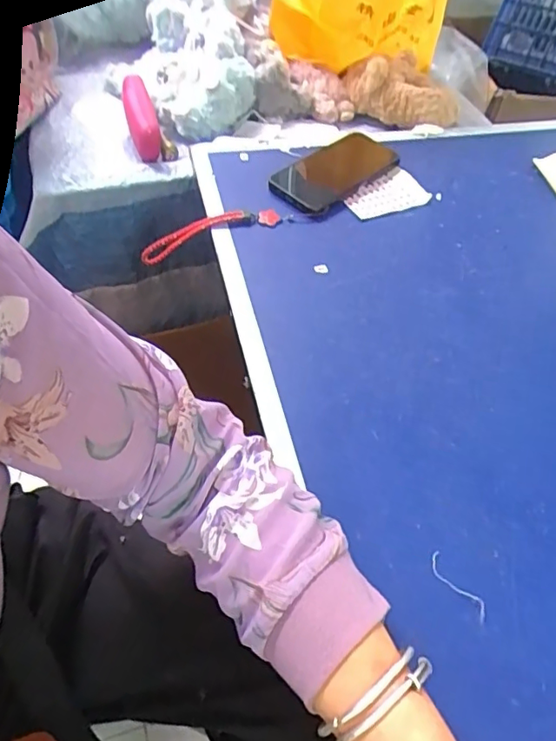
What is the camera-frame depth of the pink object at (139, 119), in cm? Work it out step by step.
Edges: (131, 74), (152, 163)
Physical span across the view ~ 11.5 cm
Span in pixels = sqrt((152 - 131)**2 + (163 - 74)**2) = 91 px
Focal length ~ 540 px
Depth = focal length * physical span / span in pixels = 540 * 11.5 / 91 = 68.2 cm
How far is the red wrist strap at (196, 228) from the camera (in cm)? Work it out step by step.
Edges: (141, 253), (274, 211)
Physical span across the view ~ 15.0 cm
Span in pixels = sqrt((274 - 141)**2 + (253 - 211)**2) = 139 px
Depth = focal length * physical span / span in pixels = 540 * 15.0 / 139 = 58.3 cm
